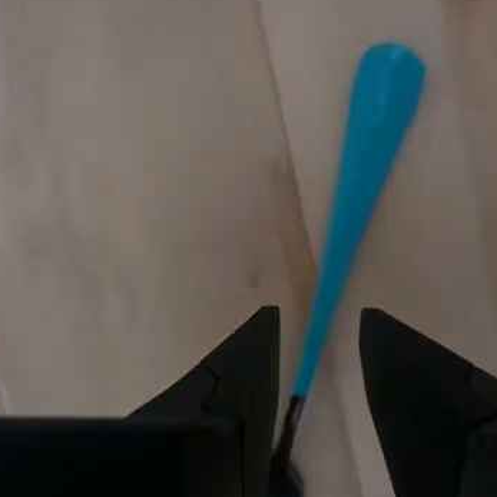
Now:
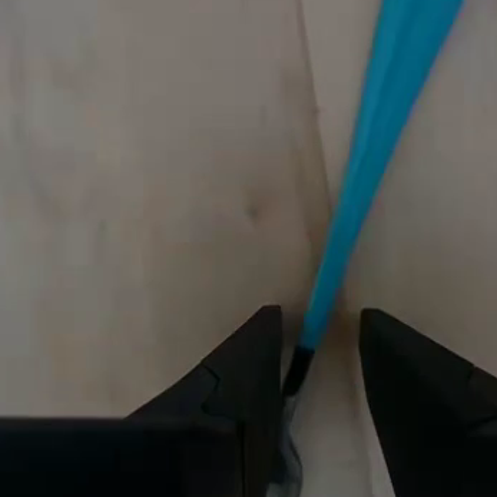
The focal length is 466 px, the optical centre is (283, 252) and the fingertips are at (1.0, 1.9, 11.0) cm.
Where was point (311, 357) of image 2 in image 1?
[303, 401]
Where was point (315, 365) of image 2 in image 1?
[308, 405]
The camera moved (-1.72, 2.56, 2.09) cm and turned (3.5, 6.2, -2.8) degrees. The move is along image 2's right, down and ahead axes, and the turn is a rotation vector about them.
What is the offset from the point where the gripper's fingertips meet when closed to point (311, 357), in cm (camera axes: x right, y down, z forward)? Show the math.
Match in image 1: (303, 401)
Lens distortion: small
With the camera's turn undone = (303, 401) rotated by (-3.5, -6.2, 2.8) degrees = (244, 433)
Disparity in y = 433 − 357 = 76 px
Pixels from centre = 433 − 252 = 181 px
Depth = (focal length × move down − pixels from centre × move ahead) ÷ disparity = (466 × 2.56 − 181 × 2.09) ÷ 76 = (1192.96 − 378.29) ÷ 76 = 814.67 ÷ 76 = 10.7 cm
Right of the camera = (x − centre x) × depth ÷ focal length = (311 − 283) × 10.7 ÷ 466 = 0.6 cm
Down from the camera = (y − centre y) × depth ÷ focal length = (357 − 252) × 10.7 ÷ 466 = 2.4 cm
From the fingertips = (right, down, depth) − fingertips = (0.6, 2.4, 10.7) − (1.0, 1.9, 11.0) = (-0.4, 0.5, -0.3) cm
If I closed now, would that point be between the fingertips? yes
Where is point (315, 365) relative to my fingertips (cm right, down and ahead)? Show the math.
Match in image 1: (308, 405)
Lens distortion: small
With the camera's turn undone = (308, 405) rotated by (-3.5, -6.2, 2.8) degrees = (249, 437)
Disparity in y = 437 − 365 = 72 px
Pixels from centre = 437 − 252 = 185 px
Depth = (focal length × move down − pixels from centre × move ahead) ÷ disparity = (466 × 2.56 − 185 × 2.09) ÷ 72 = (1192.96 − 386.65) ÷ 72 = 806.31 ÷ 72 = 11.2 cm
Right of the camera = (x − centre x) × depth ÷ focal length = (315 − 283) × 11.2 ÷ 466 = 0.8 cm
Down from the camera = (y − centre y) × depth ÷ focal length = (365 − 252) × 11.2 ÷ 466 = 2.7 cm
From the fingertips = (right, down, depth) − fingertips = (0.8, 2.7, 11.2) − (1.0, 1.9, 11.0) = (-0.2, 0.8, 0.2) cm
If I closed now, would that point be between the fingertips? yes
